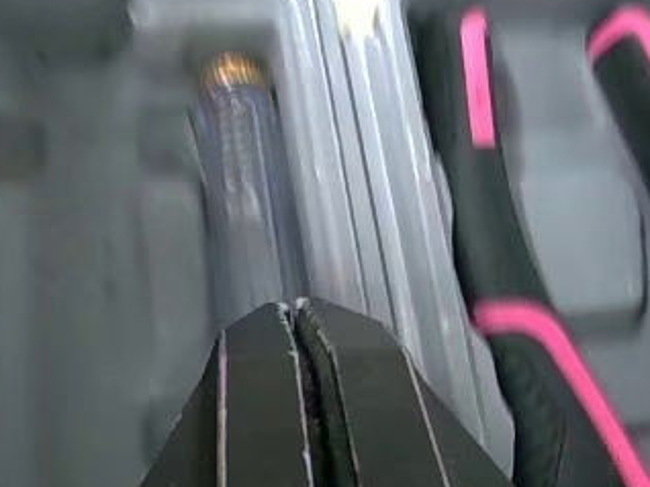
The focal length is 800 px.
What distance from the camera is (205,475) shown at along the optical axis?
0.064 metres

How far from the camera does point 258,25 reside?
0.135m

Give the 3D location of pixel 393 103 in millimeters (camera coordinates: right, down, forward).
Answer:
(11, -22, 133)

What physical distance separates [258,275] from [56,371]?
0.034 m

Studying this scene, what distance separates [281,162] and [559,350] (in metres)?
0.051

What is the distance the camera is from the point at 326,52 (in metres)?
0.134

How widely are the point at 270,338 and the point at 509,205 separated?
0.065m

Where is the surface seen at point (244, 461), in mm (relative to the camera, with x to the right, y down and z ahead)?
(-6, 17, 64)

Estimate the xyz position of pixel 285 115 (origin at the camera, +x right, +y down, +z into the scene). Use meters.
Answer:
(-0.007, -0.021, 0.131)

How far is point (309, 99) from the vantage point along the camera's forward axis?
5.16 inches

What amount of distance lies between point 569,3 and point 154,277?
3.55 inches

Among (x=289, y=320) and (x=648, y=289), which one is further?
(x=648, y=289)

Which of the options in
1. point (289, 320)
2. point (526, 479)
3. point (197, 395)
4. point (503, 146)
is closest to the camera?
point (197, 395)

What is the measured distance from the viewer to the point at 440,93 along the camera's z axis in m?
0.139

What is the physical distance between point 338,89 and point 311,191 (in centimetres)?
1.8

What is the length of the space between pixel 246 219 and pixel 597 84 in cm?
6.8

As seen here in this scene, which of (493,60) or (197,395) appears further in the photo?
(493,60)

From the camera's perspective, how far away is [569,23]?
154 mm

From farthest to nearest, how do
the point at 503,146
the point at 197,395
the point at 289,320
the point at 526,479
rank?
the point at 503,146 > the point at 526,479 > the point at 289,320 > the point at 197,395

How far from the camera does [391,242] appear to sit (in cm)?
12.4

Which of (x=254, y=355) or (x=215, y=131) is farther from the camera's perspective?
(x=215, y=131)

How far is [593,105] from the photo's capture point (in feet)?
0.482

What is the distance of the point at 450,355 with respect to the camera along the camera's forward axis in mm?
119
